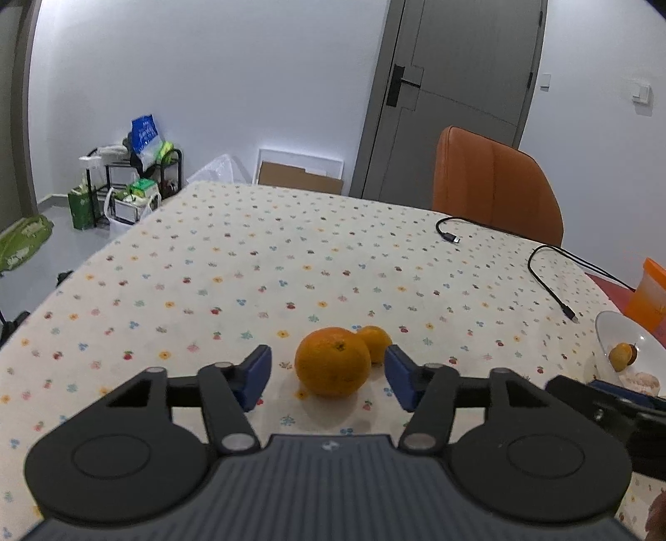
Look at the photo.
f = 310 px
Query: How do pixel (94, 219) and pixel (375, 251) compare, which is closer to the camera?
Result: Pixel (375, 251)
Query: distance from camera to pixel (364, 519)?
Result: 1.5 inches
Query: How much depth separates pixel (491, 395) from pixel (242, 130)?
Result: 54.5 inches
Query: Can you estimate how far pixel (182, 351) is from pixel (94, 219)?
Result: 79.0 inches
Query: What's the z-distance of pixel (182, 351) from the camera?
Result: 6.9 inches
